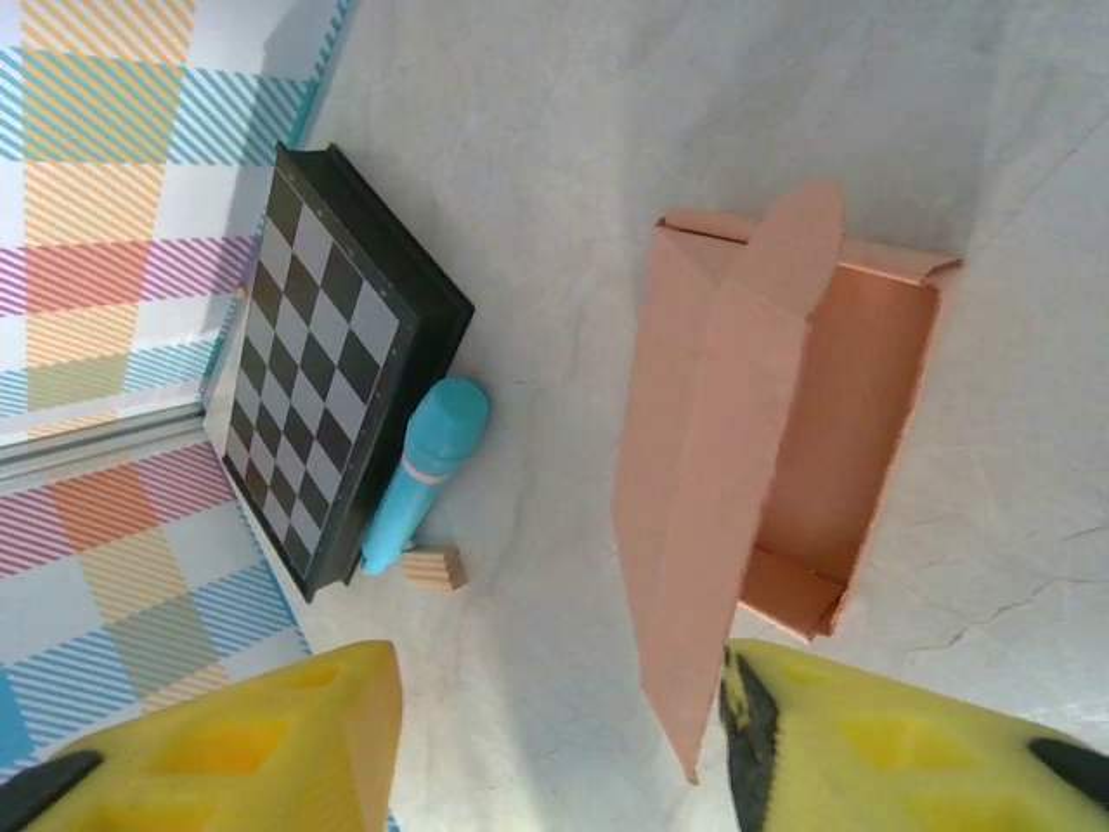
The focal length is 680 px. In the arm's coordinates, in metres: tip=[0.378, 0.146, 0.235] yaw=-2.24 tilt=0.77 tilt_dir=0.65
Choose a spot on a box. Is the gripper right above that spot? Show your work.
Box: at (763, 451)
Spot straight below the gripper: (969, 384)
Error right in the picture ~ -0.015 m
Error up in the picture ~ 0.005 m (measured parallel to the ground, though from here the point appears below the landing spot)
Picture right, in the arm's axes = (cos(yaw), sin(yaw)) = (cos(-2.24), sin(-2.24)) = (-0.620, -0.784)
Picture up, in the arm's axes = (-sin(yaw), cos(yaw)) = (0.784, -0.620)
Move = error right * picture right + error up * picture up = -0.015 * (-0.620, -0.784) + 0.005 * (0.784, -0.620) = (0.013, 0.009) m
Target = tip + move = (0.378, 0.146) + (0.013, 0.009) = (0.391, 0.155) m
Distance to move = sqrt(0.013**2 + 0.009**2) = 0.016 m
Lined up (within 0.02 m)? 0.016 < 0.02, so yes
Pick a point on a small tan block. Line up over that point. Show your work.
Small tan block: at (434, 567)
Spot straight below the gripper: (969, 384)
Error right in the picture ~ -0.324 m
Error up in the picture ~ -0.187 m
Picture right, in the arm's axes = (cos(yaw), sin(yaw)) = (cos(-2.24), sin(-2.24)) = (-0.620, -0.784)
Picture up, in the arm's axes = (-sin(yaw), cos(yaw)) = (0.784, -0.620)
Move = error right * picture right + error up * picture up = -0.324 * (-0.620, -0.784) + (-0.187) * (0.784, -0.620) = (0.054, 0.370) m
Target = tip + move = (0.378, 0.146) + (0.054, 0.370) = (0.432, 0.516) m
Distance to move = sqrt(0.054**2 + 0.370**2) = 0.374 m
Lined up before moving (within 0.02 m)? 0.374 >= 0.02, so no
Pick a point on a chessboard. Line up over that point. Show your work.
Chessboard: at (338, 347)
Spot straight below the gripper: (969, 384)
Error right in the picture ~ -0.370 m
Error up in the picture ~ -0.022 m (measured parallel to the ground, though from here the point appears above the landing spot)
Picture right, in the arm's axes = (cos(yaw), sin(yaw)) = (cos(-2.24), sin(-2.24)) = (-0.620, -0.784)
Picture up, in the arm's axes = (-sin(yaw), cos(yaw)) = (0.784, -0.620)
Move = error right * picture right + error up * picture up = -0.370 * (-0.620, -0.784) + (-0.022) * (0.784, -0.620) = (0.212, 0.304) m
Target = tip + move = (0.378, 0.146) + (0.212, 0.304) = (0.590, 0.450) m
Distance to move = sqrt(0.212**2 + 0.304**2) = 0.371 m
Lined up before moving (within 0.02 m)? 0.371 >= 0.02, so no
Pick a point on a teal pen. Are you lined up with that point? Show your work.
Teal pen: at (427, 468)
Spot straight below the gripper: (969, 384)
Error right in the picture ~ -0.286 m
Error up in the picture ~ -0.093 m
Picture right, in the arm's axes = (cos(yaw), sin(yaw)) = (cos(-2.24), sin(-2.24)) = (-0.620, -0.784)
Picture up, in the arm's axes = (-sin(yaw), cos(yaw)) = (0.784, -0.620)
Move = error right * picture right + error up * picture up = -0.286 * (-0.620, -0.784) + (-0.093) * (0.784, -0.620) = (0.104, 0.282) m
Target = tip + move = (0.378, 0.146) + (0.104, 0.282) = (0.482, 0.428) m
Distance to move = sqrt(0.104**2 + 0.282**2) = 0.301 m
Lined up (within 0.02 m)? 0.301 >= 0.02, so no
